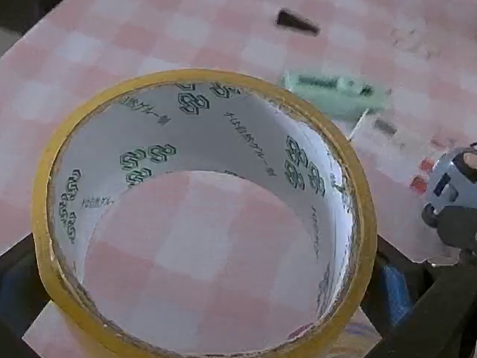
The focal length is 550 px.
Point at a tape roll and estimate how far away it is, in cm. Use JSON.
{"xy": [196, 119], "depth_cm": 15.2}
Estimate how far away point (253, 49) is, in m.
0.36
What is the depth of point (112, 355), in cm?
9.7
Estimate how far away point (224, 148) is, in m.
0.16
